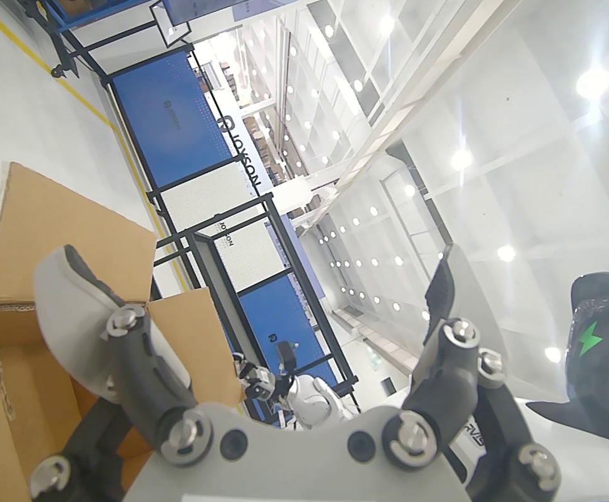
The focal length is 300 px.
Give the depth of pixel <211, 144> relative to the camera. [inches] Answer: Roughly 129.3in from the viewpoint.
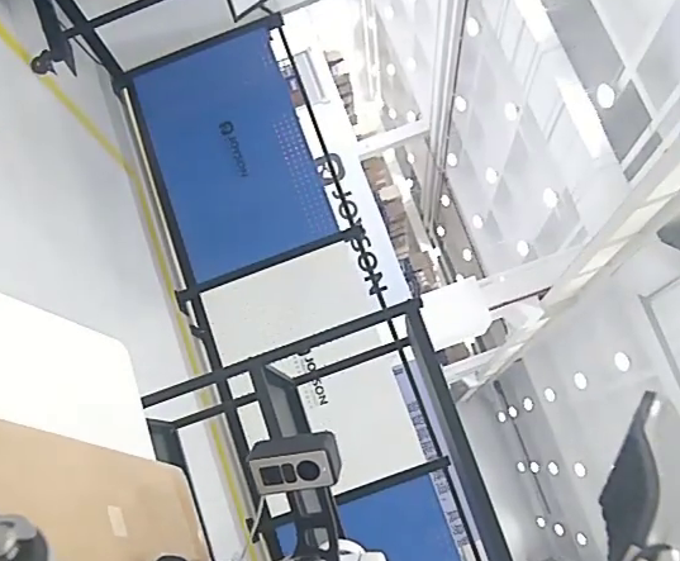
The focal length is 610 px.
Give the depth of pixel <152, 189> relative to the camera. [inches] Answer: Roughly 147.0in from the viewpoint.
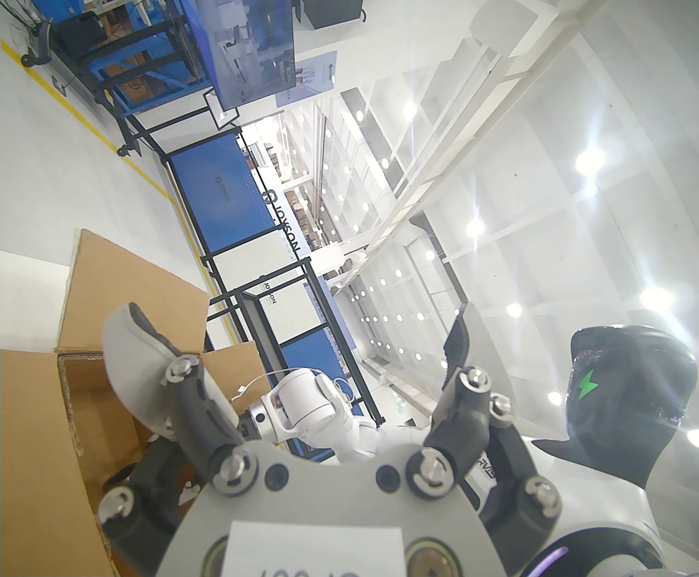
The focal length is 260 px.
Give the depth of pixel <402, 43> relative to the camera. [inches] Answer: Roughly 129.5in from the viewpoint.
